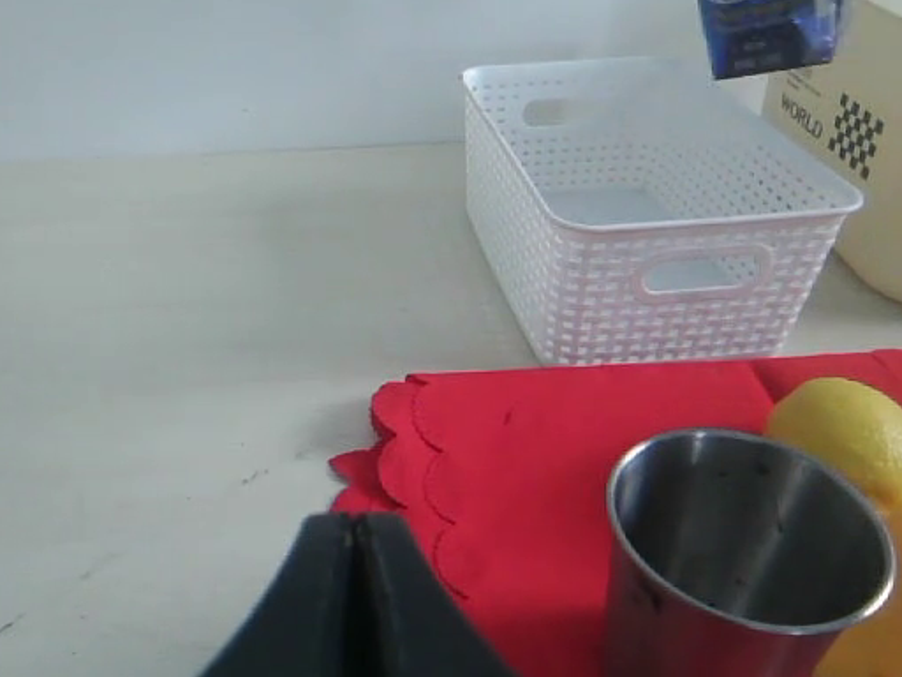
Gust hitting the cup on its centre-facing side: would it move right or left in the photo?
right
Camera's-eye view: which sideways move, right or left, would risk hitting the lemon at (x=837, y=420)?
right
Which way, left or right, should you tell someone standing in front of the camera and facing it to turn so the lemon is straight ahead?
left
